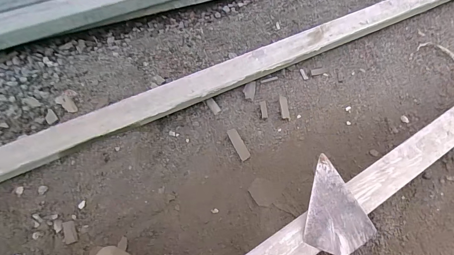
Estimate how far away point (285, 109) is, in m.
0.939
